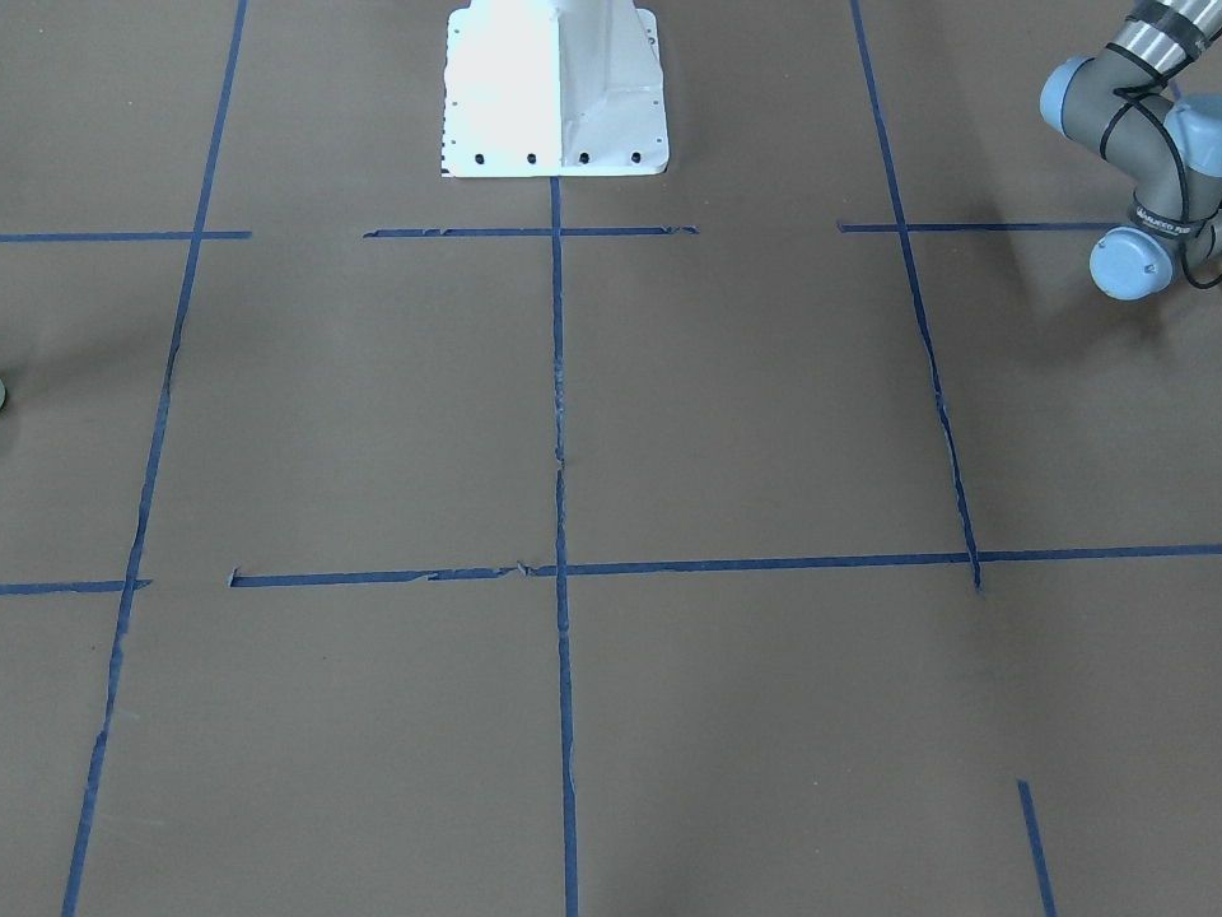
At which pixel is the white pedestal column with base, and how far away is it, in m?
(532, 88), 0.995 m
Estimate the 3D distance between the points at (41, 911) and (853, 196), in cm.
105.1
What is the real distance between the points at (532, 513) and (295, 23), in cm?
73.4
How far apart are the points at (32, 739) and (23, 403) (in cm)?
33.7
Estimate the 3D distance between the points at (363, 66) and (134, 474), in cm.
57.2
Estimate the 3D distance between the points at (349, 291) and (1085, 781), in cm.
86.6
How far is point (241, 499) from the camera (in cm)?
85.1
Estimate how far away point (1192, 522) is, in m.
0.885
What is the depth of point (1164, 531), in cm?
88.1
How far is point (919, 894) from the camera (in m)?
0.731
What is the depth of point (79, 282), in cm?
94.3
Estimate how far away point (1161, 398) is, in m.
0.945
